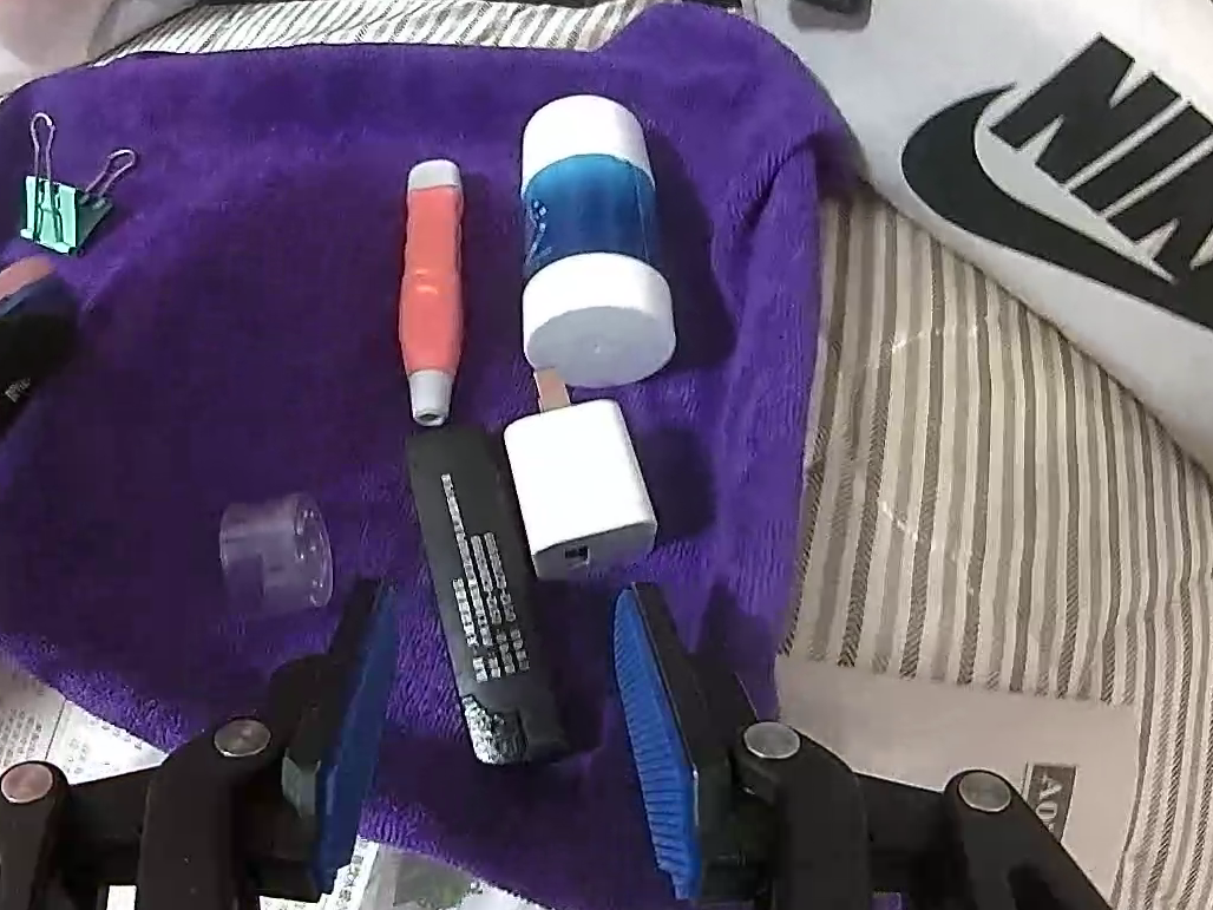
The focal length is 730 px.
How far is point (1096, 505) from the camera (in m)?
0.152
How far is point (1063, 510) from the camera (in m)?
0.154
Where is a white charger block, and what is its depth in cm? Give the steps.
Location: (587, 511)
Edge pixels: (519, 503), (641, 473)
Span in pixels = √((641 - 519)² + (503 - 473)²) = 126 px
True span ≈ 2.5 cm
Distance from the camera = focal length · true span / span in pixels = 730 · 2.5 / 126 = 14.5 cm
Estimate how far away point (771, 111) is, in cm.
17.5
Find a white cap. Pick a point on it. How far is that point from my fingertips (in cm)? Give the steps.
Where the fingertips would meet: at (513, 616), depth ≈ 12.9 cm
White cap: at (600, 320), depth ≈ 15.7 cm
Forward = object depth - fingertip depth = 15.7 - 12.9 = 2.8 cm
Right of the fingertips ≈ 1.9 cm
Down from the fingertips ≈ -5.8 cm
Total distance = √(forward² + right² + down²) = √(2.8² + 1.9² + (-5.8)²) = 6.7 cm
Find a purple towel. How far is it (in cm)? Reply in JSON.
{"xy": [233, 367], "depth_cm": 20.1}
